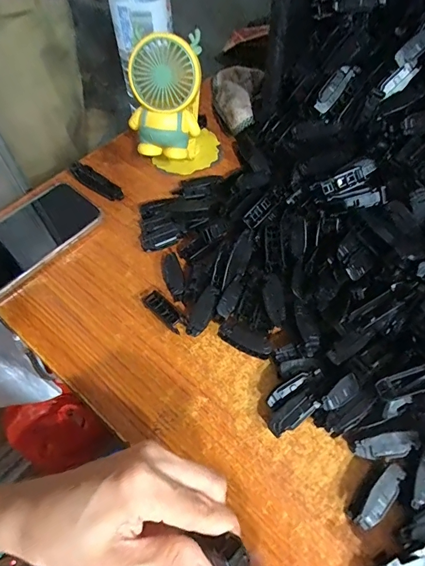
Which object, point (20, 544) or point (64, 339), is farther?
point (64, 339)

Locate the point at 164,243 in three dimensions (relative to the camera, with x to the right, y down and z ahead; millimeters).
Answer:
(-50, -40, 392)

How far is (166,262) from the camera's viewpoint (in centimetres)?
37.3

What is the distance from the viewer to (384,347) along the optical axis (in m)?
0.291

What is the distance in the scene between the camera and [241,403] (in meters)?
0.312

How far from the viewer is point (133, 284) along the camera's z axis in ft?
1.233

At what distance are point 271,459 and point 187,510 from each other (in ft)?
0.353

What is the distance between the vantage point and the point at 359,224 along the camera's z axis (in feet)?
1.061

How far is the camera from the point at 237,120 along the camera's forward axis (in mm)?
452

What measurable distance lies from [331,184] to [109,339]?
24.8 centimetres

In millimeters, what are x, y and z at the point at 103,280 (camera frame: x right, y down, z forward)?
(-109, -2, 379)

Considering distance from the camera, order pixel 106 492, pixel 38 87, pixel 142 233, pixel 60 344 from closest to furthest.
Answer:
pixel 106 492, pixel 60 344, pixel 142 233, pixel 38 87

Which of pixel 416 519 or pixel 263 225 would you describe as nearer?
pixel 416 519

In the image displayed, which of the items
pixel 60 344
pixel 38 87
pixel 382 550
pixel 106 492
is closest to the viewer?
pixel 106 492

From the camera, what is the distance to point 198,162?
1.552ft

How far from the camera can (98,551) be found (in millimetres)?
187

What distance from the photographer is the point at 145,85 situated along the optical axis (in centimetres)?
35.6

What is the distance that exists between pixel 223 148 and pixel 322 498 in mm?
396

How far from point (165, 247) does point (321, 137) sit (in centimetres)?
19.4

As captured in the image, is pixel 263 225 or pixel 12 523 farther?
pixel 263 225

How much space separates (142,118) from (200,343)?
230 mm

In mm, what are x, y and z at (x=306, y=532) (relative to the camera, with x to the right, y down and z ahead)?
(65, 174, 263)

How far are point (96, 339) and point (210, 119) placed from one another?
0.342 m
